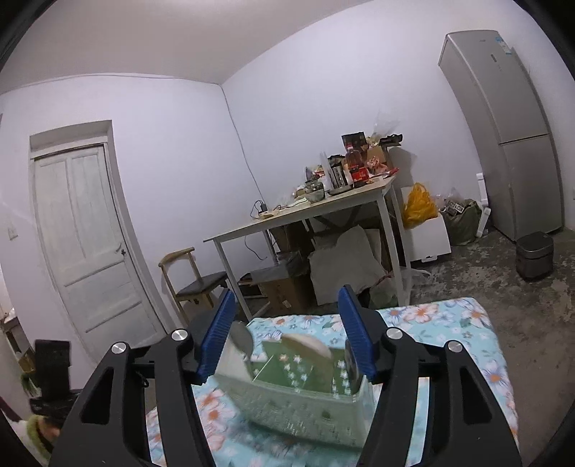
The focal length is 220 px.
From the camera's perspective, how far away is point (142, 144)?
1686 millimetres

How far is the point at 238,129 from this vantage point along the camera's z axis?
108.09 inches

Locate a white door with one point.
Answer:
[82,244]

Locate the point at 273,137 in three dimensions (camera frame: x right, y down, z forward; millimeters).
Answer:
(-137, -1224, 2496)

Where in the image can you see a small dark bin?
(533, 255)

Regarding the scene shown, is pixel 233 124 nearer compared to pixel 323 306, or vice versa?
pixel 323 306

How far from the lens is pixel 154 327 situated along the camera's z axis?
5.605ft

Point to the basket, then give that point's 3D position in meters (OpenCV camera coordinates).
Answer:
(298, 399), at (0.011, 0.130, 0.144)

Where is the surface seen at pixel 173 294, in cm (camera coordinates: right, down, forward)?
(-90.3, 45.9, 159.8)

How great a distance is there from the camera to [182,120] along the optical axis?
6.859ft

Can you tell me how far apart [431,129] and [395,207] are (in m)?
1.001

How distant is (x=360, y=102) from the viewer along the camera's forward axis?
183.9 centimetres

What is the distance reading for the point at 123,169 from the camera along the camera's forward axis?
4.975ft

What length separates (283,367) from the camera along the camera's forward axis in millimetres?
225

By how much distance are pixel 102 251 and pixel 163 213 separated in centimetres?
69.1

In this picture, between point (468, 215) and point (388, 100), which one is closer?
point (468, 215)

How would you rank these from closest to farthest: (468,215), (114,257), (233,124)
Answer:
(468,215) → (114,257) → (233,124)

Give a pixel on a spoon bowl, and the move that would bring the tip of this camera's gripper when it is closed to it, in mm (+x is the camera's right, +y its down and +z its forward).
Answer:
[305, 346], offset (16, 53, 37)

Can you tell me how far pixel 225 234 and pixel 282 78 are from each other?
210.0 cm

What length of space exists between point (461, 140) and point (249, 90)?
260.5 centimetres

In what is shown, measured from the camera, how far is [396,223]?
1619 mm
